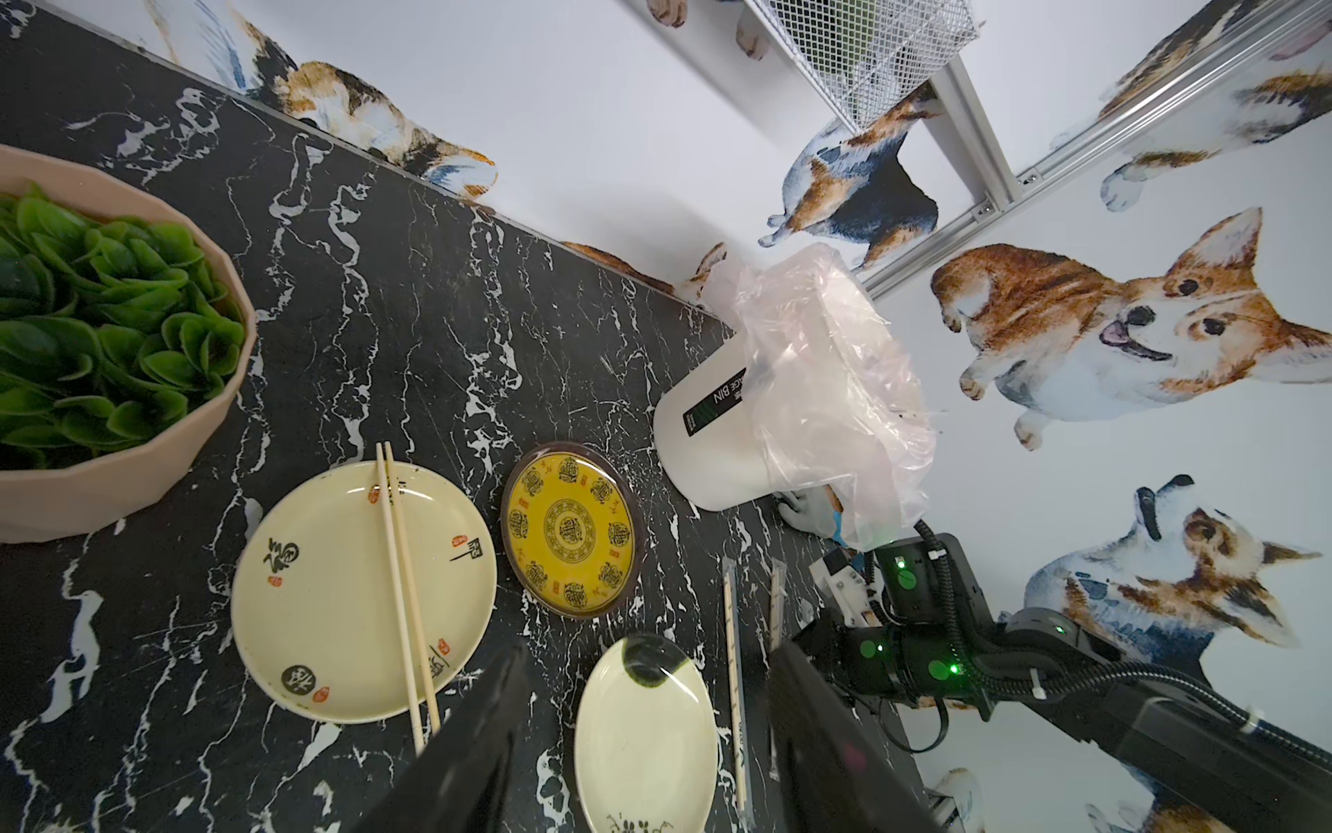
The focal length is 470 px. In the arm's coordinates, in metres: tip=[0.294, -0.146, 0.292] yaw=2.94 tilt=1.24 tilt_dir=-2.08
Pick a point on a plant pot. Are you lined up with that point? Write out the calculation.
Plant pot: pixel (99, 490)
Where the gripper would land if lowered straight down: (320, 744)
Offset right in the picture ≈ -0.127 m
Offset up in the picture ≈ 0.075 m
Picture right, in the arm's axes = (cos(yaw), sin(yaw)) = (cos(2.94), sin(2.94)) = (-0.980, 0.200)
Picture up, in the arm's axes = (-sin(yaw), cos(yaw)) = (-0.200, -0.980)
Move = offset right * picture right + offset up * picture up = -0.127 * (-0.980, 0.200) + 0.075 * (-0.200, -0.980) = (0.109, -0.099) m
Goal = tip + move = (0.294, -0.146) + (0.109, -0.099) = (0.403, -0.245) m
Distance to move = sqrt(0.109^2 + (-0.099)^2) = 0.147 m
Lined up (within 0.02 m)? 0.147 >= 0.02, so no
